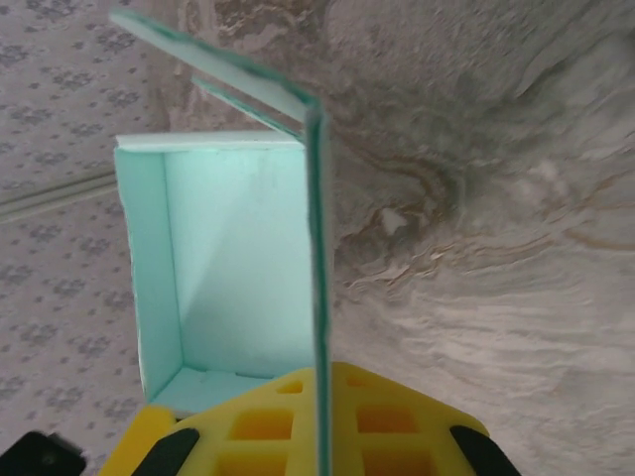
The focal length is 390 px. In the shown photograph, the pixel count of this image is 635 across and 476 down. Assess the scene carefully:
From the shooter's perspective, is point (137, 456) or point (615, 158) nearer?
point (615, 158)

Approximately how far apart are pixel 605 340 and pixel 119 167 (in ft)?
0.767

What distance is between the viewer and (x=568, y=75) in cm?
14.0

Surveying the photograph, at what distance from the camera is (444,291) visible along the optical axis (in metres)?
0.234

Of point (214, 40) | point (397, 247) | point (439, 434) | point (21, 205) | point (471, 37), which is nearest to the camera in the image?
point (439, 434)

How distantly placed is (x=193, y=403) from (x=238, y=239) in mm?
99

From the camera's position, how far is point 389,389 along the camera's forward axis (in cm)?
7.7

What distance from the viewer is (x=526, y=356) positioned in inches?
7.95

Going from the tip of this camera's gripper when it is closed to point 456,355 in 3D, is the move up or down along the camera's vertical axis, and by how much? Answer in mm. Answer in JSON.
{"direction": "down", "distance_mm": 40}

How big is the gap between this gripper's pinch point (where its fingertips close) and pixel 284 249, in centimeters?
12.0

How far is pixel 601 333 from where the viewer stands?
0.542 feet

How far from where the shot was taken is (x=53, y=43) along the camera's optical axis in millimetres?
483

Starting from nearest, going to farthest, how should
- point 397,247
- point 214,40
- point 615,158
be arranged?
1. point 615,158
2. point 397,247
3. point 214,40

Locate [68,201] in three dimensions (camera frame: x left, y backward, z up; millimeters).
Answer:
(477, -733, 70)

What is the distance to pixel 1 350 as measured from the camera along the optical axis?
0.617 m

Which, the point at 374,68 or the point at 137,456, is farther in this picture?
the point at 374,68

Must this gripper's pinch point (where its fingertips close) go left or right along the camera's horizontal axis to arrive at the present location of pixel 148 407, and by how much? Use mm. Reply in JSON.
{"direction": "left", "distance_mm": 83}

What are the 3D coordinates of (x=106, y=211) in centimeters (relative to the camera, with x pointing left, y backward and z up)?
(41.6, -75.4, 5.2)

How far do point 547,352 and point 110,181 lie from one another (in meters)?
0.795

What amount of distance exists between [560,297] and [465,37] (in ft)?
0.404

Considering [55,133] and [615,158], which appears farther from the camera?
[55,133]

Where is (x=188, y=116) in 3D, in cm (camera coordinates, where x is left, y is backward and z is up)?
(17.0, -50.0, 15.8)

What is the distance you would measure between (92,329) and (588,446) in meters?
0.715

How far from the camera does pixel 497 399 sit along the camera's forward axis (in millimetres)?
232

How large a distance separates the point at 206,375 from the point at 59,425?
0.542m

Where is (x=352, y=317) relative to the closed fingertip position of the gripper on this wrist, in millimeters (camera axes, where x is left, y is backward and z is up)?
(-29, -248, -35)

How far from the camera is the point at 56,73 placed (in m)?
0.522
